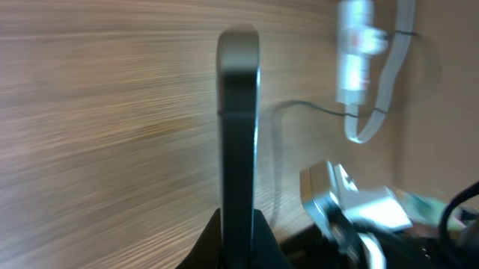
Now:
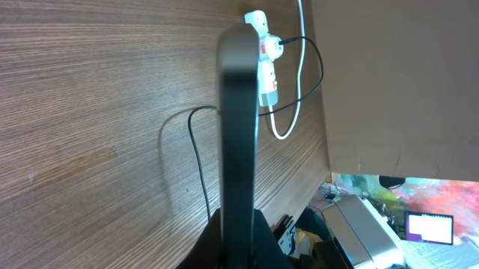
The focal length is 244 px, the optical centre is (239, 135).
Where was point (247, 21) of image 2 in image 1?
[346, 10]
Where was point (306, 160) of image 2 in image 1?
[375, 170]
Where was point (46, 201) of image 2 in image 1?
[142, 153]
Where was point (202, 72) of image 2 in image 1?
[292, 58]
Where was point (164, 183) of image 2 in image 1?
hidden
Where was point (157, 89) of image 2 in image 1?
hidden
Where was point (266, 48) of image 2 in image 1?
[359, 41]
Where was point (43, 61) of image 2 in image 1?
[161, 25]
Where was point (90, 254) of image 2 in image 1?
[166, 209]
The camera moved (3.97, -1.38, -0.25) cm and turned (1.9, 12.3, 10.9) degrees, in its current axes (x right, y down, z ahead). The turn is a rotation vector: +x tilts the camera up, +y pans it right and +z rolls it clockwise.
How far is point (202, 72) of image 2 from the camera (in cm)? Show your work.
Match in image 1: (292, 58)
Lens distortion: small
Corrected for the turn = (292, 58) rotated by (-1.9, -12.3, -10.9) degrees = (225, 65)
Disparity in x = 225 - 202 = 23 px
Pixels from centre = 225 - 239 = -14 px
Depth = (focal length * move right - pixels from centre * move ahead) / disparity = (244 * 3.97 - (-14) * (-0.25)) / 23 = (968.68 - 3.5) / 23 = 965.18 / 23 = 42.0 cm
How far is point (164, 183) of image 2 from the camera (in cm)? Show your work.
Match in image 1: hidden, so can't triangulate
Depth: about 35.8 cm
